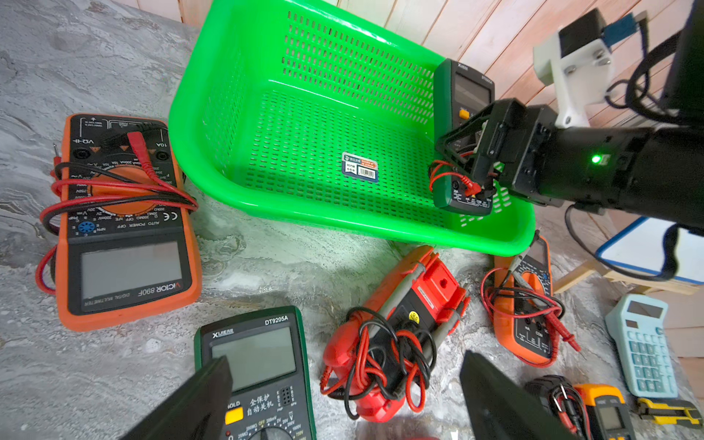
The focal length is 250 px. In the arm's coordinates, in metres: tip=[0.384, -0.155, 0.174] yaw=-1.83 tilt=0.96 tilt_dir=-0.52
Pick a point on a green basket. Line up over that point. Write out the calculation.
Green basket: pixel (304, 86)
Where the gripper would land: (290, 358)
Gap right in the image ≈ -0.011 m (measured parallel to the ground, though from here the point appears right of the landing spot)
Gap up in the image ≈ 0.323 m
Image right, in the arm's axes = (cos(yaw), sin(yaw)) = (cos(-1.83), sin(-1.83)) = (-0.256, -0.967)
Image up, in the arm's axes = (-sin(yaw), cos(yaw)) = (0.967, -0.256)
Move = gap right × image right + gap up × image up = -0.011 × (-0.256, -0.967) + 0.323 × (0.967, -0.256) = (0.315, -0.072) m
Target = tip + move = (0.384, -0.155) + (0.315, -0.072) = (0.699, -0.227) m
Length of the move = √(0.315² + (-0.072)²) = 0.323 m
Lined up to begin with (within 0.02 m)? 0.323 ≥ 0.02, so no
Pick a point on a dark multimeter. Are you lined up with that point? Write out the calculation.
Dark multimeter: pixel (260, 340)
Where the gripper would land: (290, 358)
Gap right in the image ≈ -0.026 m
Gap up in the image ≈ 0.013 m
Image right, in the arm's axes = (cos(yaw), sin(yaw)) = (cos(-1.83), sin(-1.83)) = (-0.256, -0.967)
Image up, in the arm's axes = (-sin(yaw), cos(yaw)) = (0.967, -0.256)
Move = gap right × image right + gap up × image up = -0.026 × (-0.256, -0.967) + 0.013 × (0.967, -0.256) = (0.019, 0.022) m
Target = tip + move = (0.384, -0.155) + (0.019, 0.022) = (0.403, -0.133) m
Length of the move = √(0.019² + 0.022²) = 0.029 m
Lined up (within 0.02 m)? 0.029 ≥ 0.02, so no
